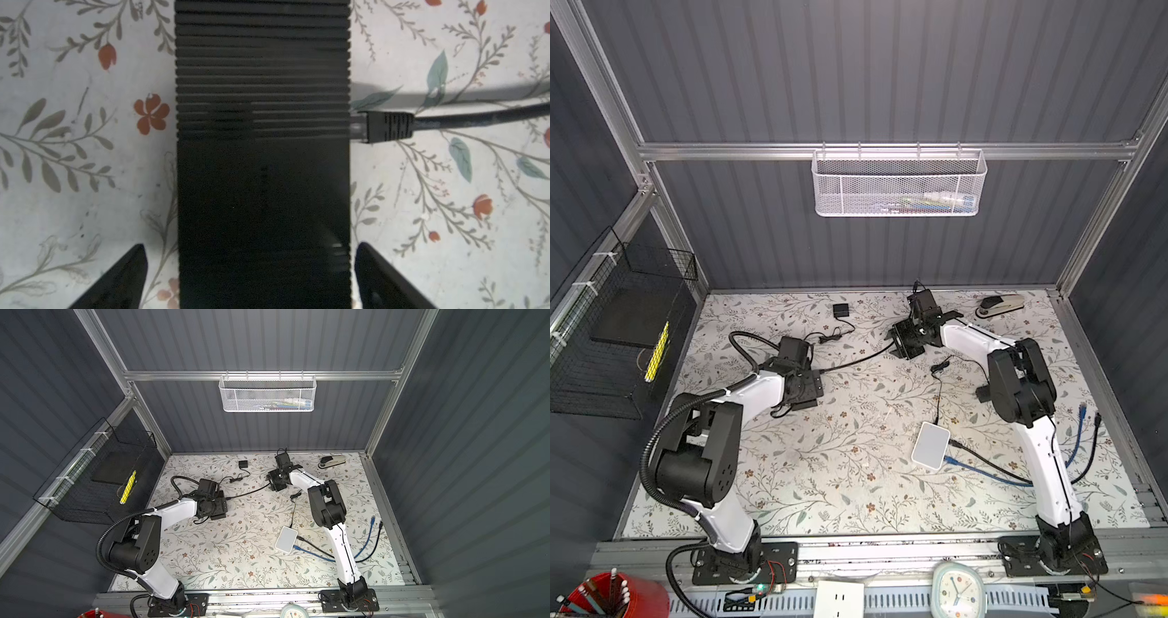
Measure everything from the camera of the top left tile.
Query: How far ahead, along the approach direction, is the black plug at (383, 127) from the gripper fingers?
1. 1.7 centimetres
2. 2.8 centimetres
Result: 2
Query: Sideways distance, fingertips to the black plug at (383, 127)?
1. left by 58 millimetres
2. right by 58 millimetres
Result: 2
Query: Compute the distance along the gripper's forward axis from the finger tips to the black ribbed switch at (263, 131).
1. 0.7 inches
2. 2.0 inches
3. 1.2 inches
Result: 1
